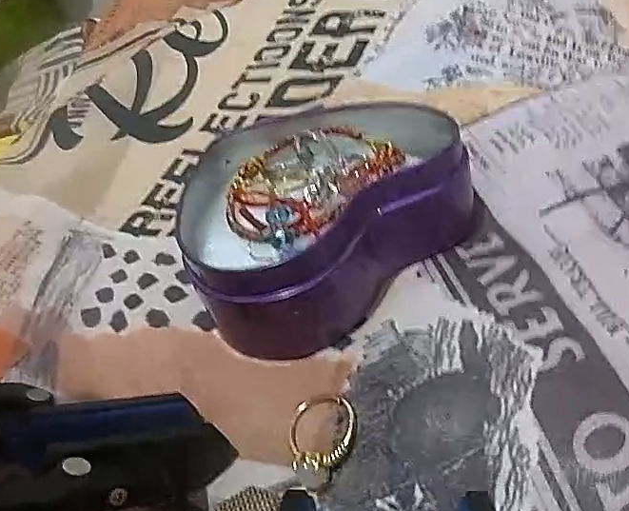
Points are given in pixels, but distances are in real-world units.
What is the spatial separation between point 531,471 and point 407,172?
9.4 centimetres

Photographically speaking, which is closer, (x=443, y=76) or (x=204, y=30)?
(x=443, y=76)

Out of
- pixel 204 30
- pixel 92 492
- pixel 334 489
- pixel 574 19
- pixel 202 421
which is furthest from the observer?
pixel 204 30

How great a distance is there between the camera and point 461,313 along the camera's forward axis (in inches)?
6.45

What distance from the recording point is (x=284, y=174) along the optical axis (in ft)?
0.704

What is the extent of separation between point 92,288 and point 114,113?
5.52 inches

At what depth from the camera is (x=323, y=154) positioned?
0.702 feet

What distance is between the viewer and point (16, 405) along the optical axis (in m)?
0.144

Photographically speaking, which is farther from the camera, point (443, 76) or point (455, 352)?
point (443, 76)

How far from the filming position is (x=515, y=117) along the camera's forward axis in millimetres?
238

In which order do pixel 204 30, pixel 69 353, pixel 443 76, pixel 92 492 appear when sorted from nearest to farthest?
pixel 92 492
pixel 69 353
pixel 443 76
pixel 204 30

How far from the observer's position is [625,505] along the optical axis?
0.348 ft

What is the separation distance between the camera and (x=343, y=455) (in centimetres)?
14.4

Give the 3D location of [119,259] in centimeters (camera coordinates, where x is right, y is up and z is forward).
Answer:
(-8.3, 0.1, 24.3)

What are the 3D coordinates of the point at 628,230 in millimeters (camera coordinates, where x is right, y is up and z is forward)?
(100, 11, 172)

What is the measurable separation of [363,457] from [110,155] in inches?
8.93

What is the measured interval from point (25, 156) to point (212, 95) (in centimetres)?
11.1

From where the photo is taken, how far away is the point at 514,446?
12.8 cm

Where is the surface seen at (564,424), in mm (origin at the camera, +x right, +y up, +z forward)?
(59, -39, 126)

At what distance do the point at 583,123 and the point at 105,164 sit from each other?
23.0 cm

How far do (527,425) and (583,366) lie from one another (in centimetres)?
2.3

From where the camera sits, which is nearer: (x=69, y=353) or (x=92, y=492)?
(x=92, y=492)

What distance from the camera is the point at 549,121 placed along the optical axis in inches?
8.97
